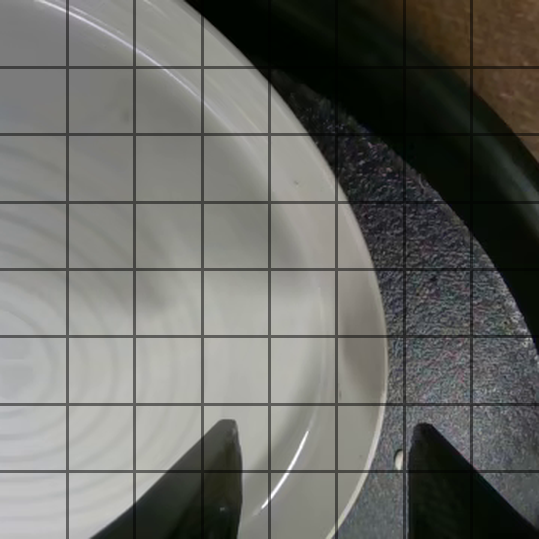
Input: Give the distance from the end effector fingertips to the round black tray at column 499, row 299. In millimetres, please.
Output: 63 mm
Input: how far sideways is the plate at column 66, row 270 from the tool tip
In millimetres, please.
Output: left: 58 mm
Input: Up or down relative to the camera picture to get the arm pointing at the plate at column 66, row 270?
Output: up
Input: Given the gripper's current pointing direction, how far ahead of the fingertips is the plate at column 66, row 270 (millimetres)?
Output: 29 mm
